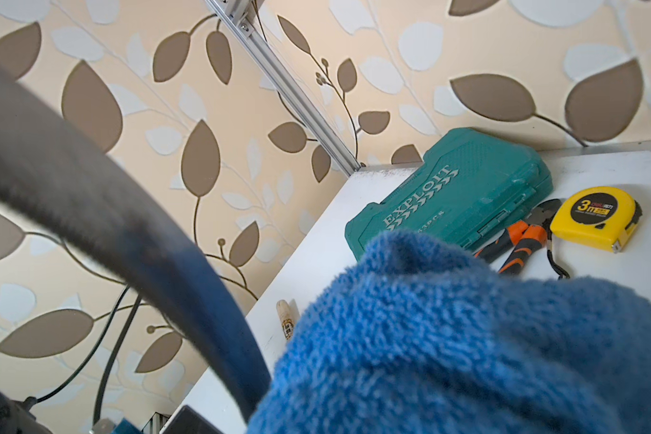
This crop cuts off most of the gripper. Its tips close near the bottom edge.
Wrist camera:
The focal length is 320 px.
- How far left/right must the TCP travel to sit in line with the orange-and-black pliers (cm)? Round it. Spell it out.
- right: twenty-two centimetres
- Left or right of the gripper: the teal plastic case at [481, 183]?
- right
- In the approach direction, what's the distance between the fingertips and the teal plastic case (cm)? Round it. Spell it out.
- thirty-one centimetres
